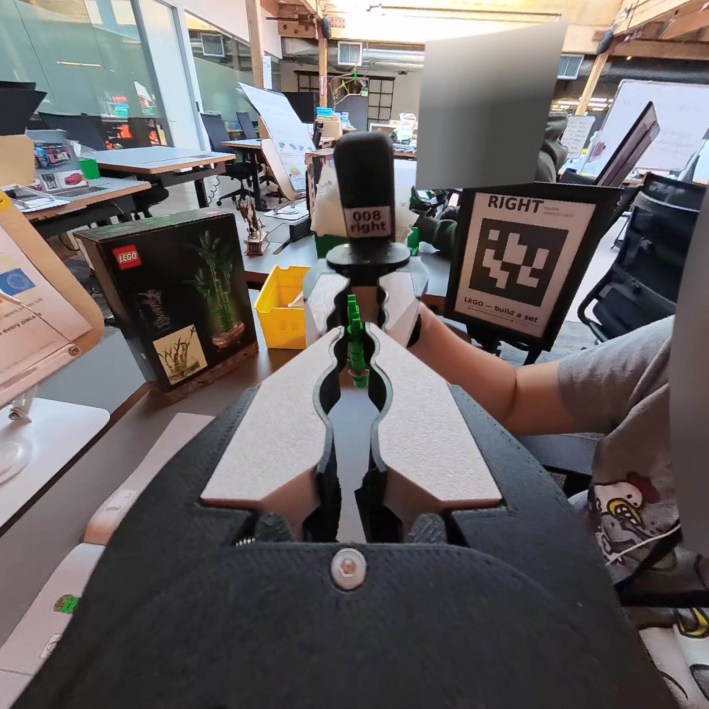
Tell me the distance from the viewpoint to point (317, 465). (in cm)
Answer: 7.1 cm
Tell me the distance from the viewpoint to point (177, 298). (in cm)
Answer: 44.7 cm
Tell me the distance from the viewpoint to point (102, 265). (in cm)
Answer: 36.8 cm
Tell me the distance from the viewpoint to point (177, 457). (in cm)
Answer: 7.4 cm
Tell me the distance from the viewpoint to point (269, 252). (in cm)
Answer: 103.1 cm
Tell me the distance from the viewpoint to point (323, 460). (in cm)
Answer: 7.2 cm
